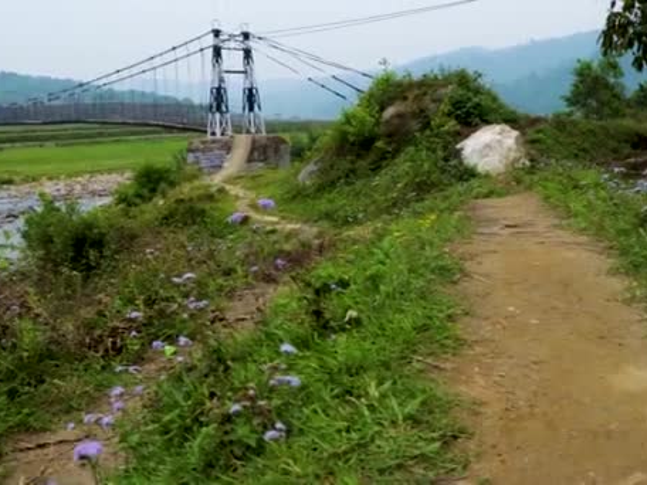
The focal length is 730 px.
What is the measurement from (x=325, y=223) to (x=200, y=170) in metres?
11.6

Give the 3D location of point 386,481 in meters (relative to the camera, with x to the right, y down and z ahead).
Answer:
(0.21, 0.81, 2.44)

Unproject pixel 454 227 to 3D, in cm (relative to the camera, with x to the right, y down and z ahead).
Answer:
(107, -12, 590)

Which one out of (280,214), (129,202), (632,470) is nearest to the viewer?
(632,470)

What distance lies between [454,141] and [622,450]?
8.50m

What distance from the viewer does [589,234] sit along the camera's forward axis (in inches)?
216

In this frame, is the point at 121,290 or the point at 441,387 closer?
the point at 441,387

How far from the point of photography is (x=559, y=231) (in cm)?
576

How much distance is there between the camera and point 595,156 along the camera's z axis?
420 inches

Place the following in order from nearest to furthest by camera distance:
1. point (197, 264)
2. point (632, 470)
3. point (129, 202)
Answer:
point (632, 470), point (197, 264), point (129, 202)

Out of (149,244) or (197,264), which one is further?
(149,244)

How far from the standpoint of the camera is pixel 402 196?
927 centimetres

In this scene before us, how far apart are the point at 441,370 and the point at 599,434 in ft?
2.62

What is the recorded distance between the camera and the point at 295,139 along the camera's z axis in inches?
1182

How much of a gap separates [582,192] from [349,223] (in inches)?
121

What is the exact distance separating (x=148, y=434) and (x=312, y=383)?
2.45ft

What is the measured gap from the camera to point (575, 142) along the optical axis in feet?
36.0

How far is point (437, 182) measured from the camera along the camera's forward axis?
9.47 meters

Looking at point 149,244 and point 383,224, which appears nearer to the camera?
point 383,224

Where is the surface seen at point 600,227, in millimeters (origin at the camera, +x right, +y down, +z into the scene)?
(2132, -115, 5526)

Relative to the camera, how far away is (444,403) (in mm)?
2892

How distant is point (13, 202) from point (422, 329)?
118 ft

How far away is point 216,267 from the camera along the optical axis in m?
6.91
